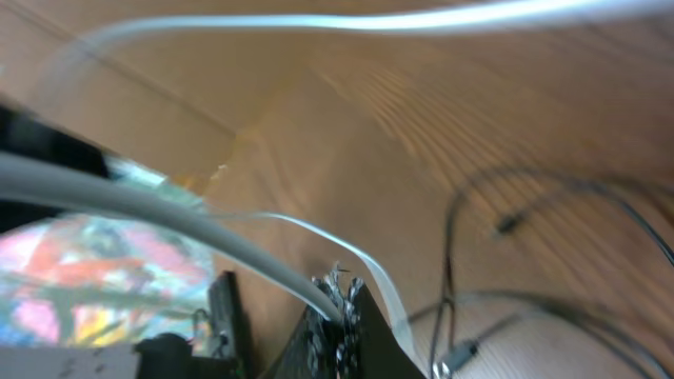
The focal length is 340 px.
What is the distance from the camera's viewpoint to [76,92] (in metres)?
0.719

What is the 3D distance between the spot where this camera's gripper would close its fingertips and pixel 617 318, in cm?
27.1

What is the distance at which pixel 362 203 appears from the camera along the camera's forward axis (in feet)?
1.604

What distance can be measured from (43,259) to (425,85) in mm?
1074

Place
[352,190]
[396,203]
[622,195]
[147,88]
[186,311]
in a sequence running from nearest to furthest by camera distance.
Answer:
[622,195]
[396,203]
[352,190]
[147,88]
[186,311]

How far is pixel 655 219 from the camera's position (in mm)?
259

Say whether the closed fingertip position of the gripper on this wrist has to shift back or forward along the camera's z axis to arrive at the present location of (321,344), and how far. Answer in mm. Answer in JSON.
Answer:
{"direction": "back", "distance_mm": 26}

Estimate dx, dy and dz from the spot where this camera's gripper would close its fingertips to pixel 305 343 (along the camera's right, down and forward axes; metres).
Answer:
(-0.005, -0.005, -0.029)

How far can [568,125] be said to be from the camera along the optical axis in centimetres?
33.2

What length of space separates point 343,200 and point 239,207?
1.053 feet

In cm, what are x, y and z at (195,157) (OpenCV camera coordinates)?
(-36.1, -8.0, 89.1)

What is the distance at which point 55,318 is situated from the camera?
104.1cm

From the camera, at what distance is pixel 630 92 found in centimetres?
30.5

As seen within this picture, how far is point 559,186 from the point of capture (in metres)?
0.315

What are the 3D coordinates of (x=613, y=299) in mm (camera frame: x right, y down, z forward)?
(213, 85, 257)

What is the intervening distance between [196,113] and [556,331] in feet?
2.661

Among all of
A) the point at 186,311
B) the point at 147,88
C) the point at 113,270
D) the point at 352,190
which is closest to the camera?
the point at 352,190

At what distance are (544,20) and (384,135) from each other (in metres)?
0.238

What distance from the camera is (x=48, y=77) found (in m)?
0.689

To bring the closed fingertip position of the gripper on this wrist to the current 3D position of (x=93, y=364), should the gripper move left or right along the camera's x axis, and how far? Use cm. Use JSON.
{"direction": "left", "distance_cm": 26.9}

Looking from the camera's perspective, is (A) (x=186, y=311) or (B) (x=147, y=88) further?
(A) (x=186, y=311)

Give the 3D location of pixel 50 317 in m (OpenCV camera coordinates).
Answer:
(-0.866, 0.396, 1.033)

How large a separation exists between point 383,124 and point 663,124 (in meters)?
0.316

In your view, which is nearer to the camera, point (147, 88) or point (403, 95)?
point (403, 95)

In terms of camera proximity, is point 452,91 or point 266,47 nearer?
point 452,91

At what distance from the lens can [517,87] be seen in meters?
0.388

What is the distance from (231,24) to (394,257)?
0.627 meters
